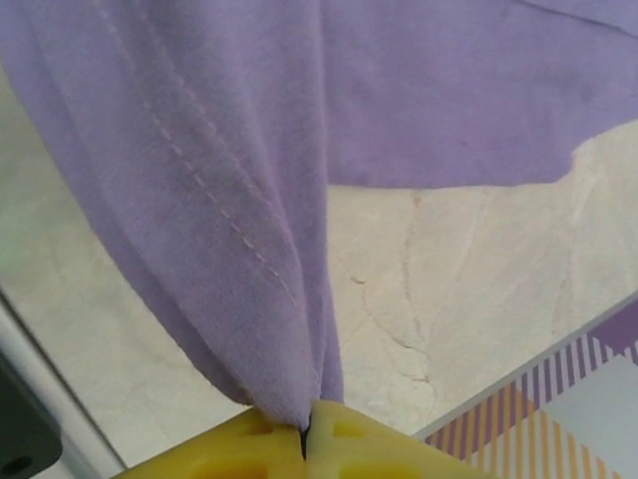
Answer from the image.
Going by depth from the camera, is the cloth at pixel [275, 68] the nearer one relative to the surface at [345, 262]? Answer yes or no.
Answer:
Yes
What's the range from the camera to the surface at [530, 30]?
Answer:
24.1 cm
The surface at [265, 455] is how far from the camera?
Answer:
7.2 cm
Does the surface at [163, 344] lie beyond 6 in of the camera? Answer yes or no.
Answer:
Yes
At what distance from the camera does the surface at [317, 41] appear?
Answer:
19.0 cm
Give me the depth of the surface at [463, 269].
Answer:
29.2 cm
